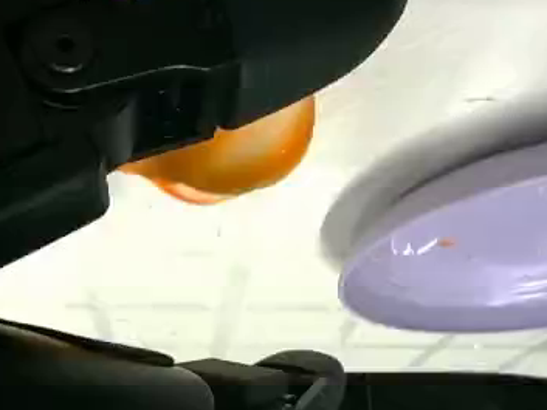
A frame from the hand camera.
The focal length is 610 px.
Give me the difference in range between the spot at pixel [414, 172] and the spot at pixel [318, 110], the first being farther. about 4 cm
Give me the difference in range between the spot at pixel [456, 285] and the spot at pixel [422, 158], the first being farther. about 11 cm
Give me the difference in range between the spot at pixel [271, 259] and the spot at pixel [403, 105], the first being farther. about 11 cm
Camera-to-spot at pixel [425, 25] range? about 19 cm
